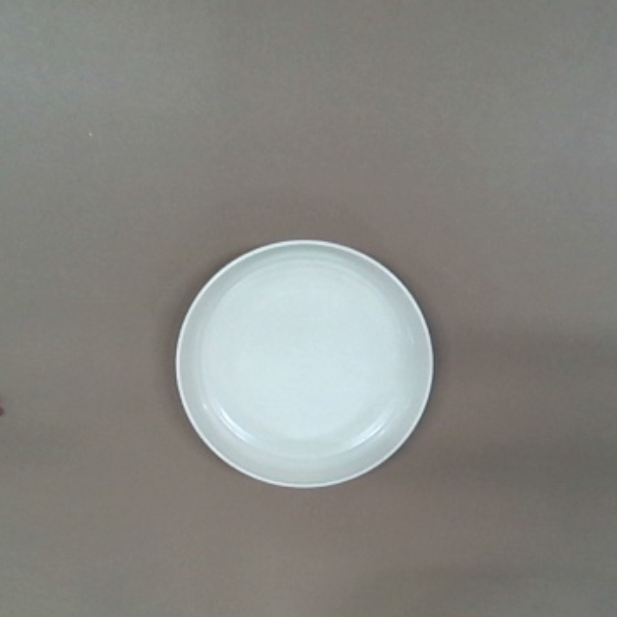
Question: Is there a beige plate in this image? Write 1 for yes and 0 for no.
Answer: 1

